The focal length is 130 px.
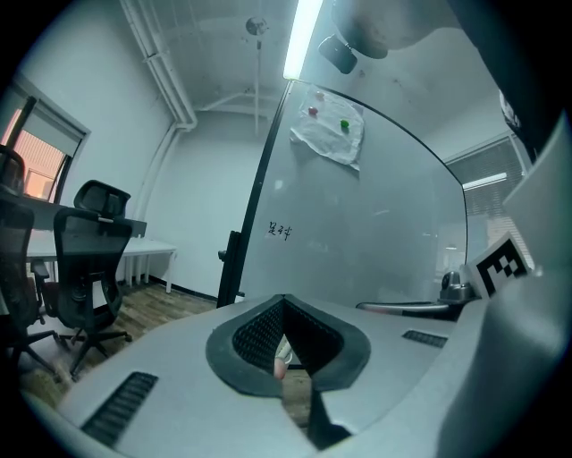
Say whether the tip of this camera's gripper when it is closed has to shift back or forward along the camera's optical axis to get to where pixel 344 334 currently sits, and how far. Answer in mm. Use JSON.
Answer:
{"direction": "back", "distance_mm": 59}

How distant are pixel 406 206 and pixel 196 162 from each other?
2564mm

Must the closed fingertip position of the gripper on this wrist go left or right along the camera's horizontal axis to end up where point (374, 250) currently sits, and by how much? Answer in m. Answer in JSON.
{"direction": "right", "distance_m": 0.229}

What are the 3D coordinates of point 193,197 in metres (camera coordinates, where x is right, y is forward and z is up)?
(-1.376, 1.822, 0.484)

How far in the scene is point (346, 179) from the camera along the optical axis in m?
0.312

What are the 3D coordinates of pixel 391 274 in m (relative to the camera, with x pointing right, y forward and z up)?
(0.304, 0.311, -0.128)

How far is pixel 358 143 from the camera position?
1.074ft

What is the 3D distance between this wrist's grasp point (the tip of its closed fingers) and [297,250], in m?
0.176

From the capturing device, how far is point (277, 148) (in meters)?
0.298

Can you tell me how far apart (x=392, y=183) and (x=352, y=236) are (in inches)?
9.08

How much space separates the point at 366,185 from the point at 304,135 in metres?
0.212

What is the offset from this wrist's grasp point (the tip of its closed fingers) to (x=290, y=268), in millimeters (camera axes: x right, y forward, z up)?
(8, 170, -32)

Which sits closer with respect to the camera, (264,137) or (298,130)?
(298,130)

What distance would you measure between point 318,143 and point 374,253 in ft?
1.048

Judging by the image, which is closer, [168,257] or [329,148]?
[329,148]

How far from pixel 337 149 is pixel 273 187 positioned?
207 millimetres

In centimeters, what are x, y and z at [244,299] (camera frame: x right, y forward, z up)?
(-8.3, 26.4, -15.1)

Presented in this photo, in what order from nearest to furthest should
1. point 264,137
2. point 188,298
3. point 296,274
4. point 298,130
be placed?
point 296,274, point 298,130, point 188,298, point 264,137

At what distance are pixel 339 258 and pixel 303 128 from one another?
348mm

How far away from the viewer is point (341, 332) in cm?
5.3

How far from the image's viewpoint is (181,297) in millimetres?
1626

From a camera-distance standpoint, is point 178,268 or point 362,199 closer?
point 362,199

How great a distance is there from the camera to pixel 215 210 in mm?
1870

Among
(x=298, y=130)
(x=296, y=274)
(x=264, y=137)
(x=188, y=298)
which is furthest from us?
(x=264, y=137)

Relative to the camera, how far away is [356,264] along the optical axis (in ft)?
0.981

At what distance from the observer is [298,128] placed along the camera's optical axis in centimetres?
30.9

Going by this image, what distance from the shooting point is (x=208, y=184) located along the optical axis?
6.128 feet
